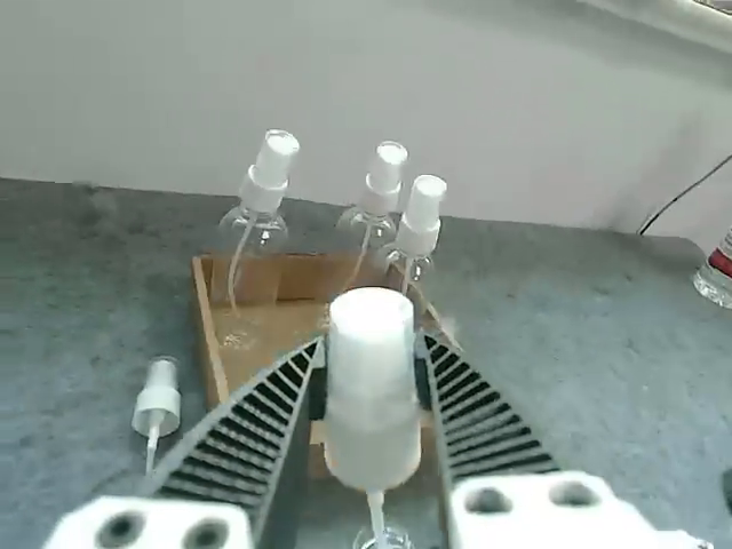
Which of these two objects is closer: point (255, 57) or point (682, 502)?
point (682, 502)

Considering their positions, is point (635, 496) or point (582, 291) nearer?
point (635, 496)

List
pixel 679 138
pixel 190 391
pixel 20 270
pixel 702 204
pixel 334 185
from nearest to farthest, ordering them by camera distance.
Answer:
pixel 190 391 < pixel 20 270 < pixel 334 185 < pixel 679 138 < pixel 702 204

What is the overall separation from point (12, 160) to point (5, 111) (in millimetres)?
40

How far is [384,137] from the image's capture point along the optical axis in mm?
495

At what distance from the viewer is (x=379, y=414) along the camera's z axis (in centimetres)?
12.4

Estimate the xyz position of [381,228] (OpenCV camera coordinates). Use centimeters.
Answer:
(1.0, -2.9, 32.3)

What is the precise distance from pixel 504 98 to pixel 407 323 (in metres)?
0.437

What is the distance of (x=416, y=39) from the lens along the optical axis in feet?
1.450

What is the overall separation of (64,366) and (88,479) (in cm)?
7.5

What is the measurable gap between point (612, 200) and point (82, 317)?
0.587 metres

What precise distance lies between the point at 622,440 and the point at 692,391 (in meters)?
0.121

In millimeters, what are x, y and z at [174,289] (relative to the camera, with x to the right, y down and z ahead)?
(-136, 11, 366)

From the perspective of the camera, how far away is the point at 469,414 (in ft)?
0.328

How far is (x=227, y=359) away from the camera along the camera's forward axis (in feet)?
1.062

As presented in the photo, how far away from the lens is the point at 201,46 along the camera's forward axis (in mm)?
399

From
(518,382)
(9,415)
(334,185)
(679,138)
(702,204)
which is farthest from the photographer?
(702,204)

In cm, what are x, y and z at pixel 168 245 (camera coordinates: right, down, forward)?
(-15.5, -2.3, 40.6)

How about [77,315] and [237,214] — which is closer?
[237,214]

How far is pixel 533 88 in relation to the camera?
505mm

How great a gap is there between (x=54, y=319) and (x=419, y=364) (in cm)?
27.8

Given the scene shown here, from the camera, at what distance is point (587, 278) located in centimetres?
56.0

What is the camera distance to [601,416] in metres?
0.379
